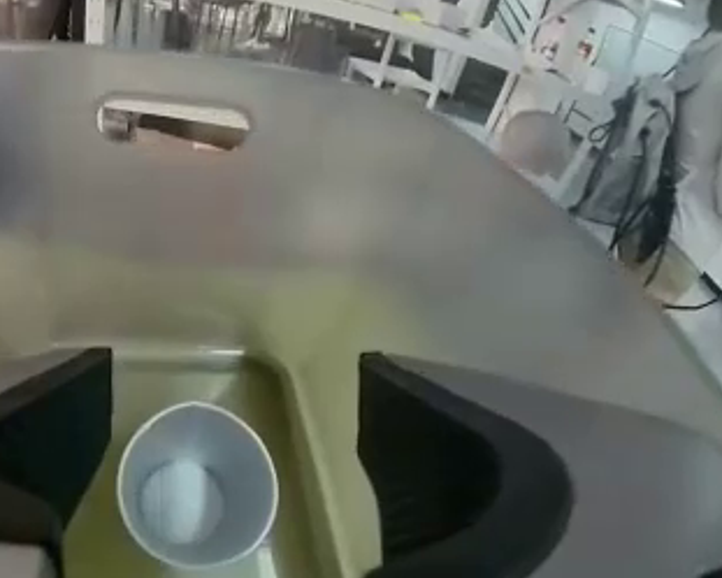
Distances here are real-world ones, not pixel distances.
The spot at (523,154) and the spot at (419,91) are 2 ft apart.
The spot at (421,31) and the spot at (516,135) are 3 ft apart.
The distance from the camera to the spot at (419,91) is 6 ft.
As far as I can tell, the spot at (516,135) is 5 ft from the camera.
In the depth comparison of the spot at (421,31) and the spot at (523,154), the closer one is the spot at (421,31).
